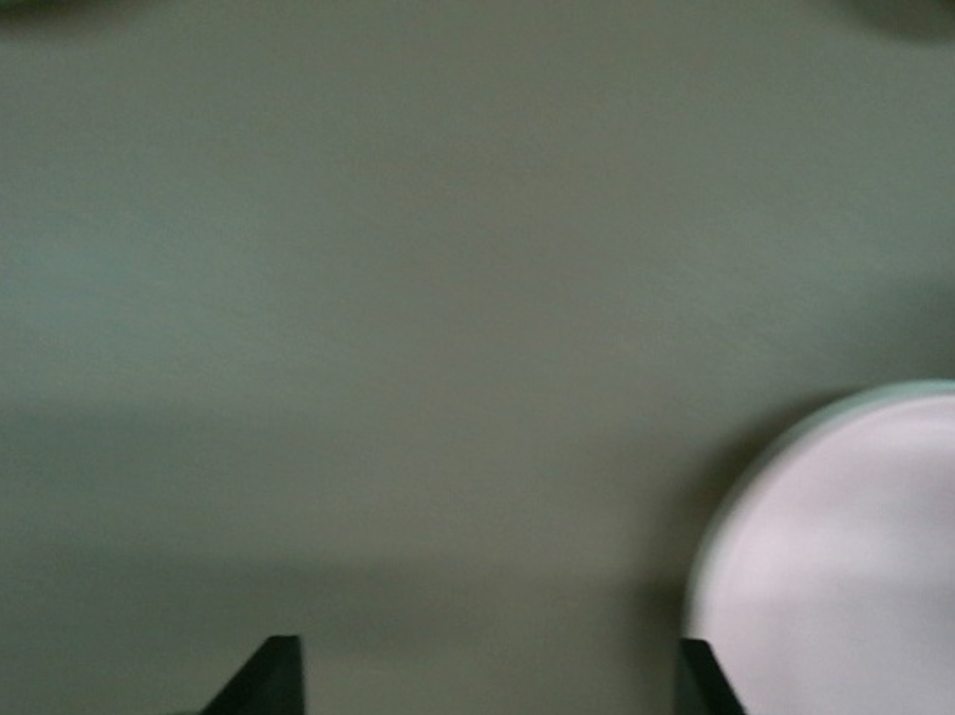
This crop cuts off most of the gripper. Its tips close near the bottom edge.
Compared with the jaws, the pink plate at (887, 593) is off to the right.
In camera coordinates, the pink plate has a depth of 27.6 centimetres.
